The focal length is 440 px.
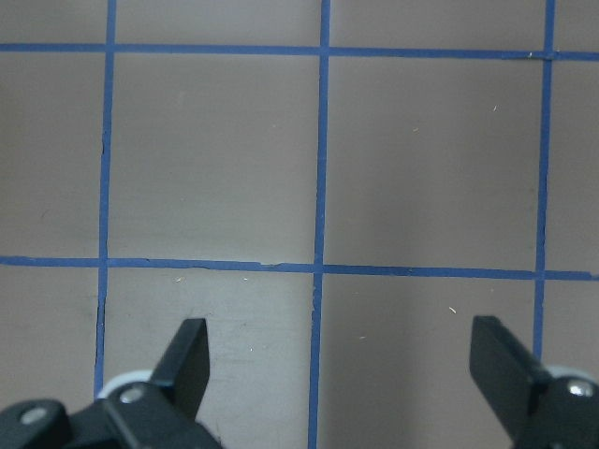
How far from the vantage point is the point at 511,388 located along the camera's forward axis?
11.5 centimetres

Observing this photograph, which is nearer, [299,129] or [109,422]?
[109,422]

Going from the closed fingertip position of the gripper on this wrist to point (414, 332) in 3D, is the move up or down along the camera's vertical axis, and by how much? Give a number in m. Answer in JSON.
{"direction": "down", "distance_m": 0.080}

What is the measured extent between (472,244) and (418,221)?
6.3 cm

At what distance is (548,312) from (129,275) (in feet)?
1.500

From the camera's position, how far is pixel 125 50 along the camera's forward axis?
481 mm

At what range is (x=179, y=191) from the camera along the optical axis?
479mm

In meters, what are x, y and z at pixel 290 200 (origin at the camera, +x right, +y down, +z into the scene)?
(-0.018, -0.025, 0.476)

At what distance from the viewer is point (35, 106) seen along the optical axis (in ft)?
1.582

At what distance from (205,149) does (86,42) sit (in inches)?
6.99

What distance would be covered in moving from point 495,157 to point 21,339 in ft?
1.826

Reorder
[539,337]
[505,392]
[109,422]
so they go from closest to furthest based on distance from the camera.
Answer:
[109,422], [505,392], [539,337]

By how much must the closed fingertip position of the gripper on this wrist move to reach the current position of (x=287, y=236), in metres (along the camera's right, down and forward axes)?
(-0.032, -0.025, 0.317)

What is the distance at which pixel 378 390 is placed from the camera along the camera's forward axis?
0.474 meters

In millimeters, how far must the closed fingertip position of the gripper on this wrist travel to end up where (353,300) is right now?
321

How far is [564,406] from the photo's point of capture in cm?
9.3

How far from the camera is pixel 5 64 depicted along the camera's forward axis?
48.3 centimetres

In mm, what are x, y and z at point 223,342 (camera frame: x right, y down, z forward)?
(-92, 131, 478)

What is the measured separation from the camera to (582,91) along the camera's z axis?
1.538 ft

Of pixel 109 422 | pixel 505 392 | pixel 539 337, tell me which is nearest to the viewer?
pixel 109 422

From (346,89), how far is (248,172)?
0.140 metres

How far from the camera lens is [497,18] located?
0.471 metres

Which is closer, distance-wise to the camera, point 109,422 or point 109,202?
point 109,422

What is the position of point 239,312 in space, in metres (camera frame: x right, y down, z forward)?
(-0.074, 0.098, 0.478)

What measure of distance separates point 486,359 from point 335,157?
0.362 m

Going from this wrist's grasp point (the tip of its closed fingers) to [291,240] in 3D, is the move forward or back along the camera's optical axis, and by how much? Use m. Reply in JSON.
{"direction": "forward", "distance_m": 0.317}
